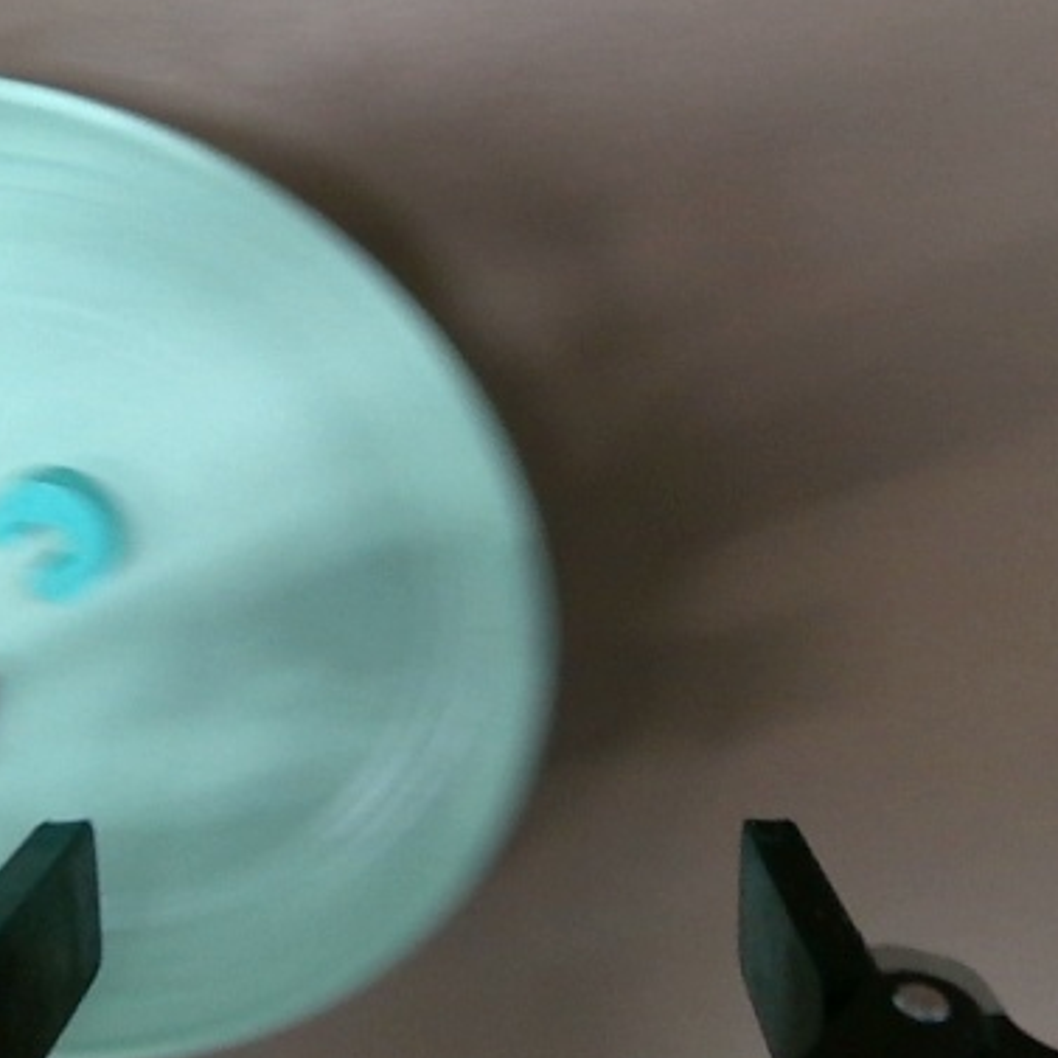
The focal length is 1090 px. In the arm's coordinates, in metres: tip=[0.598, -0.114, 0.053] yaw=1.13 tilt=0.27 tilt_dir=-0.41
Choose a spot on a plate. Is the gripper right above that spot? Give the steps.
Plate: pixel (287, 394)
Spot straight below the gripper: (434, 671)
Gap right in the image ≈ -0.024 m
Gap up in the image ≈ 0.054 m
Image right, in the arm's axes = (cos(yaw), sin(yaw)) = (cos(1.13), sin(1.13)) = (0.427, 0.904)
Image up, in the arm's axes = (-sin(yaw), cos(yaw)) = (-0.904, 0.427)
Move = gap right * image right + gap up * image up = -0.024 * (0.427, 0.904) + 0.054 * (-0.904, 0.427) = (-0.059, 0.001) m
New position = tip + move = (0.598, -0.114) + (-0.059, 0.001) = (0.539, -0.113) m
Distance to move = sqrt((-0.059)^2 + 0.001^2) = 0.059 m
Lined up (within 0.02 m)? 0.059 >= 0.02, so no
